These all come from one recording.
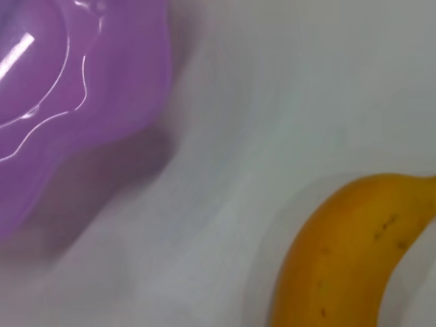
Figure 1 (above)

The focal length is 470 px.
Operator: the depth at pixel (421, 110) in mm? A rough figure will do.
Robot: 241mm.
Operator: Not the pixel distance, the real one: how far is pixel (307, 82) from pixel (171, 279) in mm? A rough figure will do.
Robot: 121mm.
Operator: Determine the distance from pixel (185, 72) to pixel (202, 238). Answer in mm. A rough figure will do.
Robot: 88mm.
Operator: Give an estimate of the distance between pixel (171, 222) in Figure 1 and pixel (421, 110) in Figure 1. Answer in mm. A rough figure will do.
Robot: 137mm.
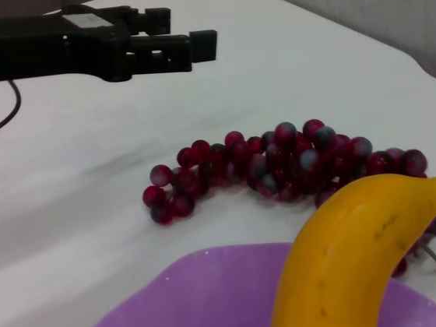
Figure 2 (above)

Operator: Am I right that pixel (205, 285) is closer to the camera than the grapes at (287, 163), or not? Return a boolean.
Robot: True
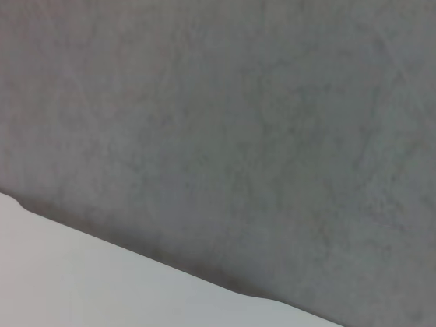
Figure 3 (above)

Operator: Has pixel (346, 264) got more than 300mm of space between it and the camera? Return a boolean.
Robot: True
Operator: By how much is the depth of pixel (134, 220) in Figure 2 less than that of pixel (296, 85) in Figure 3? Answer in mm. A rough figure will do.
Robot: 159mm.
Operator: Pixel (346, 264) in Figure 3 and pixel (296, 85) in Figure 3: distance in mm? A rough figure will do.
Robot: 215mm.
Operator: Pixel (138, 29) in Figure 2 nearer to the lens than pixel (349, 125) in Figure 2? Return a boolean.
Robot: True
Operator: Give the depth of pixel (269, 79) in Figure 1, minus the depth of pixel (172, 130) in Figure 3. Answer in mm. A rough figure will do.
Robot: -367mm.
